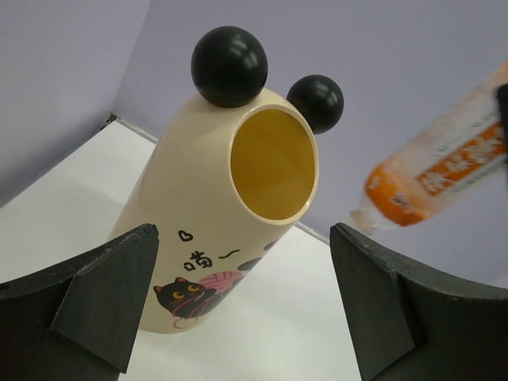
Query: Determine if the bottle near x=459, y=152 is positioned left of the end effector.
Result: No.
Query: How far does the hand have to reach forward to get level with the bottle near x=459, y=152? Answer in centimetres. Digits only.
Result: 9.2
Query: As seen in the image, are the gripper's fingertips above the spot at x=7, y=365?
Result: Yes.
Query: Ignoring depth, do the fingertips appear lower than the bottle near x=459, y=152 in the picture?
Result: Yes.
